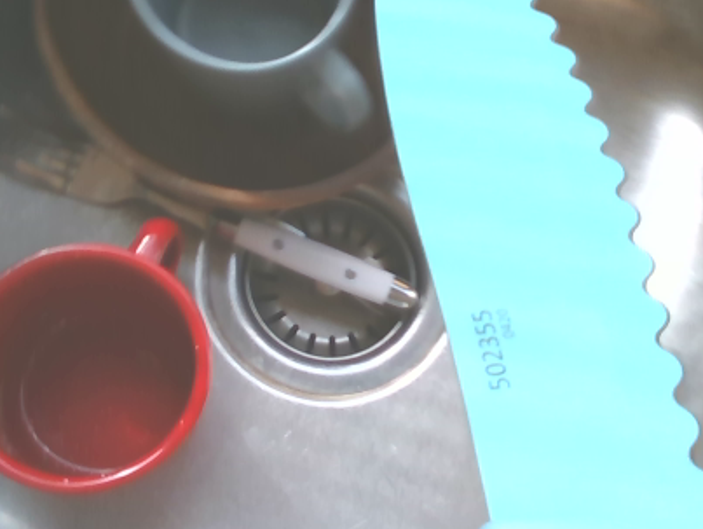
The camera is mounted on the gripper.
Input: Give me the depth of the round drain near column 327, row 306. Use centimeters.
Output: 48.0 centimetres.
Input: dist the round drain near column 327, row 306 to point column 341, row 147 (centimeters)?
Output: 7.8 centimetres.
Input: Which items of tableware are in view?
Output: Two mugs, a fork and a dark dish
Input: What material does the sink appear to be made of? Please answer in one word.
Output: Metal
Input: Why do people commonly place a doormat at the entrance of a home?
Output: A doormat allows people to wipe dirt and moisture from their shoes before entering.
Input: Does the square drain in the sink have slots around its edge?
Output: The drain does have slots around its edge, but it is round rather than square.
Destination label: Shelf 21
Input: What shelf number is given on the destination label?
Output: The destination label gives shelf number 21.
